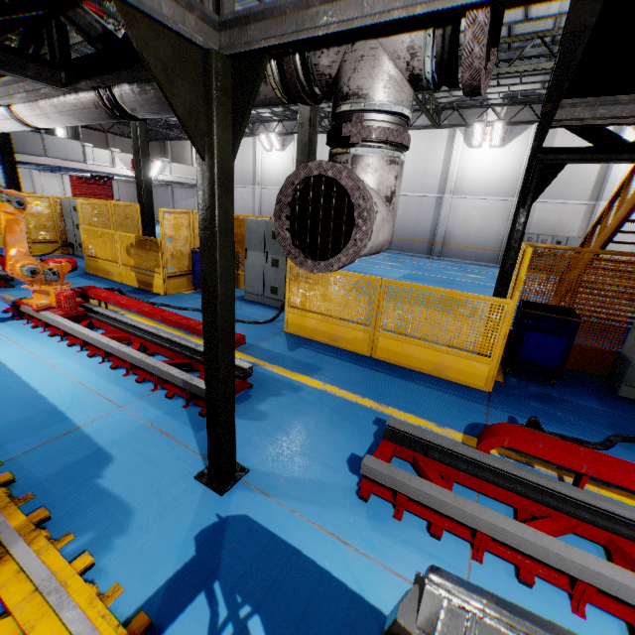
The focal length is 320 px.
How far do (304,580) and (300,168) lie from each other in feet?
9.04

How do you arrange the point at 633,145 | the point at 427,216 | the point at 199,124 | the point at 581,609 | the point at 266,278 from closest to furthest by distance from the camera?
the point at 199,124
the point at 581,609
the point at 633,145
the point at 266,278
the point at 427,216

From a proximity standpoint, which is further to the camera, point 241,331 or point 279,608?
point 241,331

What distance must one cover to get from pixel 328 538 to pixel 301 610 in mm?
543

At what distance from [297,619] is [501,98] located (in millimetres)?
23291

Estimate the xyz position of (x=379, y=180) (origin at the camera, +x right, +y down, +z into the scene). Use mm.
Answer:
(371, -822, 1898)

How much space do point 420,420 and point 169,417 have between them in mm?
3187

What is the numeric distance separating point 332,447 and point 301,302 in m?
3.45

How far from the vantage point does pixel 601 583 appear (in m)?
2.13

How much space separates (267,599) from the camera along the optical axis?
2152mm

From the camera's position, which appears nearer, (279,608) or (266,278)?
(279,608)

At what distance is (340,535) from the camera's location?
103 inches

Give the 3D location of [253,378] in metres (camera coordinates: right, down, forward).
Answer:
(-0.98, 0.94, 4.88)

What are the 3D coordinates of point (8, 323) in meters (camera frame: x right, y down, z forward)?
(-5.93, 0.12, 6.09)

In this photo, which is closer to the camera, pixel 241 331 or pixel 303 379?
pixel 303 379

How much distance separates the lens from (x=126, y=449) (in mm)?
3318

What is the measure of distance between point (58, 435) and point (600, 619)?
5000mm

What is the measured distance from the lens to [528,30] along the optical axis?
37.2ft

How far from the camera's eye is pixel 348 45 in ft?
5.75

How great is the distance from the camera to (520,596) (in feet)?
7.52

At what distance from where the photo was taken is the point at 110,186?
1272 inches

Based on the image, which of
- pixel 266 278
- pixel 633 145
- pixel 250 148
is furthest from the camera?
pixel 250 148

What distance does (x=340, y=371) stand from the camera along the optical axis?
532 centimetres
